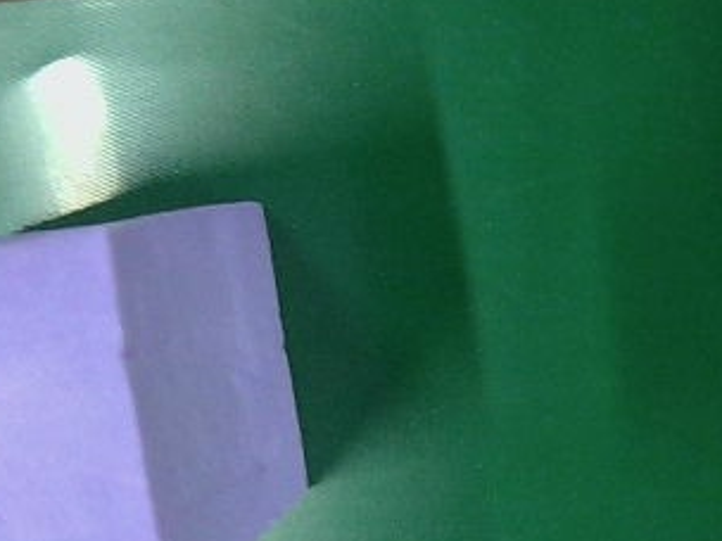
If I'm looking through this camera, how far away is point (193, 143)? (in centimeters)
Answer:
22.1
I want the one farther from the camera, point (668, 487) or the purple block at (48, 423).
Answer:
point (668, 487)
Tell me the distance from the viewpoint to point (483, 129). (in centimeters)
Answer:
20.3
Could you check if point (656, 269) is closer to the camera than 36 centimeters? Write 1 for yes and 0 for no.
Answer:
1
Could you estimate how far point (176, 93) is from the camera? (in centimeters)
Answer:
22.1
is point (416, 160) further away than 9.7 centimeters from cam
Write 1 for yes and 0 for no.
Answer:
1
